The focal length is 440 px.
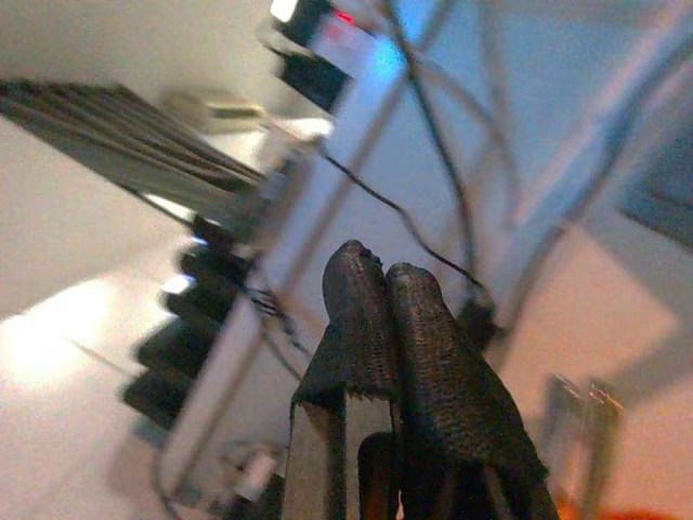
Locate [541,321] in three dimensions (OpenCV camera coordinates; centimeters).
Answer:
(14.6, 4.5, 33.5)

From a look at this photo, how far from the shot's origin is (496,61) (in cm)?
35.5

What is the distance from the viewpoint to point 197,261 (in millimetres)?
536

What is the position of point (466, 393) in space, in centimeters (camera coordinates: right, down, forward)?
(1.6, 1.8, 6.1)

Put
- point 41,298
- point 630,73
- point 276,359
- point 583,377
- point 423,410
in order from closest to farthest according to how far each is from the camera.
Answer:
point 423,410
point 583,377
point 630,73
point 276,359
point 41,298

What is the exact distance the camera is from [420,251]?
0.414 meters

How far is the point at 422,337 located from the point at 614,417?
0.677 feet

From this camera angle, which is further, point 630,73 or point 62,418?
point 62,418

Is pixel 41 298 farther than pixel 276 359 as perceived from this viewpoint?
Yes

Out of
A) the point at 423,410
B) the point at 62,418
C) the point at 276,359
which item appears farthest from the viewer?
the point at 62,418

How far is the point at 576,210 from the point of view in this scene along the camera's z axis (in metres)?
0.370

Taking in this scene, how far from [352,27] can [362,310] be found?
0.399 metres

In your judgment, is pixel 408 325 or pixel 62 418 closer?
pixel 408 325

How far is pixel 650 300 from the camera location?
0.240 m

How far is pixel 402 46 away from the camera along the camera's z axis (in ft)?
1.066

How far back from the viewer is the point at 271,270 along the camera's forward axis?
449 mm

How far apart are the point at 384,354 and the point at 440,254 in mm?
354

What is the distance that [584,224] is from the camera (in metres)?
0.347

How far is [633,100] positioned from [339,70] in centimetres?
25.9

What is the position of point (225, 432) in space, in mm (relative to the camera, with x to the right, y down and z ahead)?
(-162, 221, 569)

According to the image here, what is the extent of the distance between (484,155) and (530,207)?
6.2cm

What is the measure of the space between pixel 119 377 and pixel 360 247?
797 millimetres

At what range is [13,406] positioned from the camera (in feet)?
2.087
